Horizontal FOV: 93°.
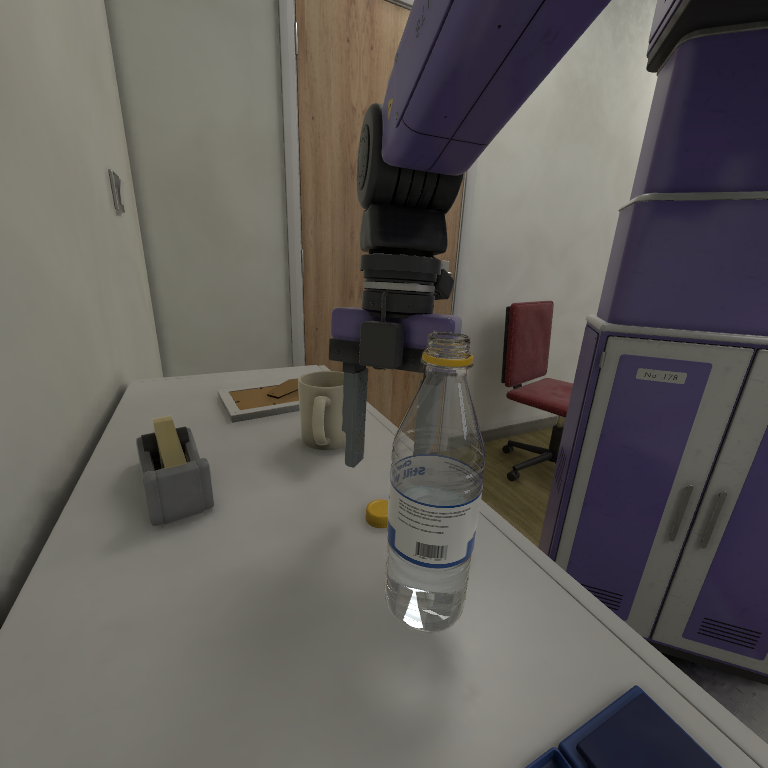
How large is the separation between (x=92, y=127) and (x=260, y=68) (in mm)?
784

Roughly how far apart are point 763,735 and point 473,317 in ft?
5.503

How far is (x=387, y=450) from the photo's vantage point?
1.708ft

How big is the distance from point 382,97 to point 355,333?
159.1cm

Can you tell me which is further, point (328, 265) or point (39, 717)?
point (328, 265)

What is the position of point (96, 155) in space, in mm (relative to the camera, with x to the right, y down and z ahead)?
(-596, -474, 753)

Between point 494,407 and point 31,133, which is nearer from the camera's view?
point 31,133

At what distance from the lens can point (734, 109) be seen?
581 mm

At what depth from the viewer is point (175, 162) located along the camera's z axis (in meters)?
1.235

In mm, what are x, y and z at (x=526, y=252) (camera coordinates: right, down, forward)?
(792, -731, 2018)

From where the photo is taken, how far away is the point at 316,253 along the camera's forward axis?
5.017ft

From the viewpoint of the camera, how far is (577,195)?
205.6 cm

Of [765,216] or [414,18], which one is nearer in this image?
[414,18]

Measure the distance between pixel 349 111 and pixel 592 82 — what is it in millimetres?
1380

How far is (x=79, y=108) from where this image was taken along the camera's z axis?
2.184 ft

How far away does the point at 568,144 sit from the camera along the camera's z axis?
1924 millimetres

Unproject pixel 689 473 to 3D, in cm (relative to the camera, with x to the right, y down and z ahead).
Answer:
(61.9, 18.1, 73.6)

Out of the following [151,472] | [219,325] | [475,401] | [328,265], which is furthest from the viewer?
[475,401]

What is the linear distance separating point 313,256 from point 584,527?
52.87 inches

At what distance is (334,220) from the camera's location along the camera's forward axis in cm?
152.1

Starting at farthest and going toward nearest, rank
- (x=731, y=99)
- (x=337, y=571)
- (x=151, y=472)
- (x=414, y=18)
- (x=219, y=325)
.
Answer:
(x=219, y=325)
(x=731, y=99)
(x=151, y=472)
(x=337, y=571)
(x=414, y=18)

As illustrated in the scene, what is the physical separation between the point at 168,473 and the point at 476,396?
1984 millimetres

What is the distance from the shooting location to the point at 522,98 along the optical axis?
188mm
